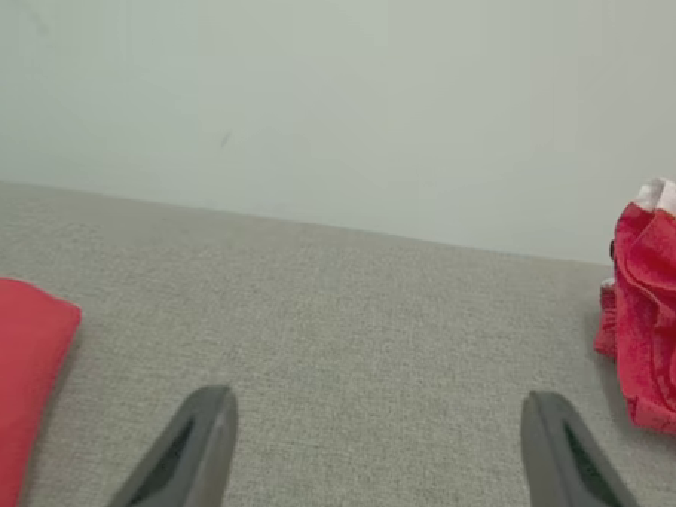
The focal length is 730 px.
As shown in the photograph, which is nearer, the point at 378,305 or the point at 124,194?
the point at 378,305

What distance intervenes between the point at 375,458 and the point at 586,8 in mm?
429

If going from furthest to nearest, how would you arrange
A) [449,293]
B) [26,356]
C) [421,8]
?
[421,8]
[449,293]
[26,356]

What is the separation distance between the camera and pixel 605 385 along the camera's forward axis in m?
0.311

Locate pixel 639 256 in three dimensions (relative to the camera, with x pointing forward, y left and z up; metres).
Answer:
(0.322, -0.135, -0.001)

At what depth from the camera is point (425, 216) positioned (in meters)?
0.645

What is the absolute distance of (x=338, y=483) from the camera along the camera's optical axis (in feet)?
0.811

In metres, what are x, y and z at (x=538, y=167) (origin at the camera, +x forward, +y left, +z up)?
(0.614, -0.169, 0.072)

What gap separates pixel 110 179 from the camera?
0.661 metres

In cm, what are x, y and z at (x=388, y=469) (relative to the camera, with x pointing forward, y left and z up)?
(25.4, -1.8, -7.6)

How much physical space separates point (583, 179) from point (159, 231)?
376 mm

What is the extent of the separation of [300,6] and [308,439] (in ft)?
1.331

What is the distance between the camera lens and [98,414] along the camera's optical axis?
0.879 feet

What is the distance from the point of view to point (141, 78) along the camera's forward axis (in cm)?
61.8

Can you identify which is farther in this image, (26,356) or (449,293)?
(449,293)

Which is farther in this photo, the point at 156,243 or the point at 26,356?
the point at 156,243

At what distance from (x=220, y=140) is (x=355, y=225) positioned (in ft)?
0.445

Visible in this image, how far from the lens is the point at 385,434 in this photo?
269 mm

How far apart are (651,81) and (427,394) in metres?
0.402

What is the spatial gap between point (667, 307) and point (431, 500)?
0.135 m

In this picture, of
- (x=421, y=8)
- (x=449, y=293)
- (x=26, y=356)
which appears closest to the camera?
(x=26, y=356)

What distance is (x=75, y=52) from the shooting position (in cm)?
61.5

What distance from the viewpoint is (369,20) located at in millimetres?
576
